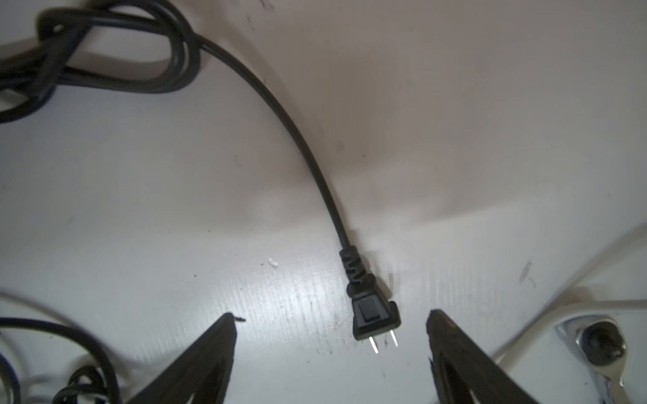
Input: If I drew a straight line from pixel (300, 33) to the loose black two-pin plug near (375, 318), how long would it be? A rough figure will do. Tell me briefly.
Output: 15 cm or so.
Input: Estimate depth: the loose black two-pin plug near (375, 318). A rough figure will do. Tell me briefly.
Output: Roughly 13 cm from the viewpoint.
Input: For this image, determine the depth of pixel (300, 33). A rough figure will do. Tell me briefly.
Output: 11 cm, roughly.
